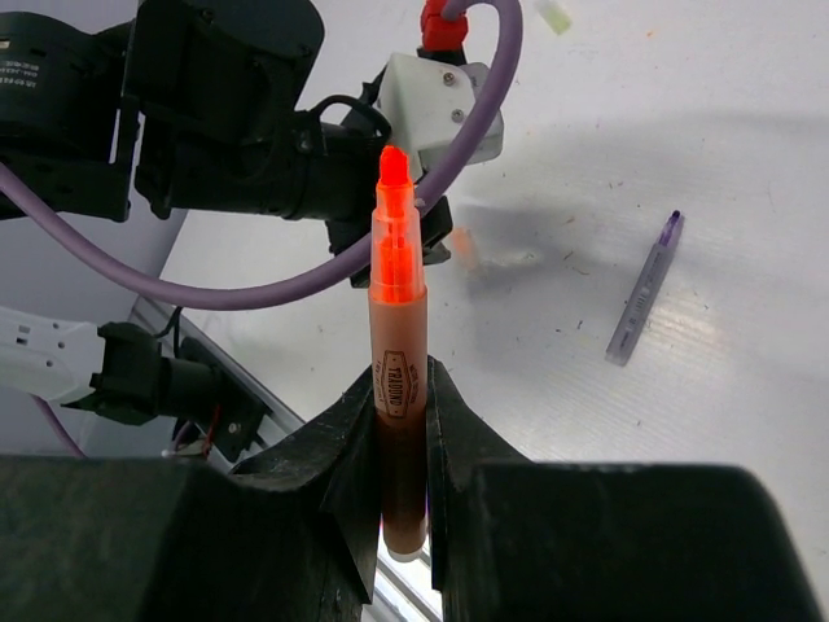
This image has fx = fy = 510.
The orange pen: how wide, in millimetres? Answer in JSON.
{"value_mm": 10}

